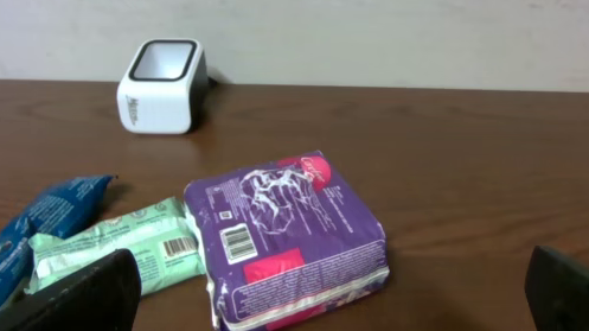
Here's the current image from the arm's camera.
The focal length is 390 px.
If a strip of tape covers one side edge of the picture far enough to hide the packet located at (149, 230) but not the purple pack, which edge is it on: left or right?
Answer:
Left
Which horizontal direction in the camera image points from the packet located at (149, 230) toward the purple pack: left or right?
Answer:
Right
